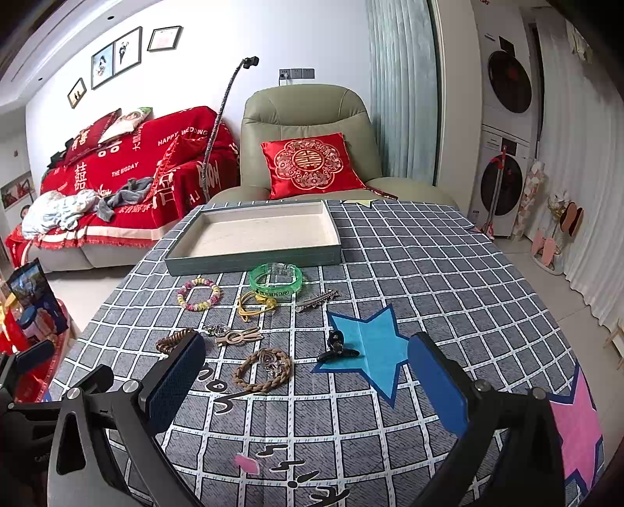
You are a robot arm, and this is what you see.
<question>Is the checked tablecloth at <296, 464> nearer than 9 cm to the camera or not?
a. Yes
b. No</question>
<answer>b</answer>
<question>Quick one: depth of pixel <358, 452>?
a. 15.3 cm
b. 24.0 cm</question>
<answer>a</answer>
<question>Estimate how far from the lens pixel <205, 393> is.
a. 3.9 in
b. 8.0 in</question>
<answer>b</answer>
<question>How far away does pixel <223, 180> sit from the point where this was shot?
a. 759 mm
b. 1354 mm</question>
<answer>b</answer>
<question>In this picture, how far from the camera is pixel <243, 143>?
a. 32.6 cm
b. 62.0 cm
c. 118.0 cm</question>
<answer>c</answer>
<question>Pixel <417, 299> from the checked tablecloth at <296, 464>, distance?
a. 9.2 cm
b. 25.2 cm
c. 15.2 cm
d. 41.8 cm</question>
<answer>b</answer>
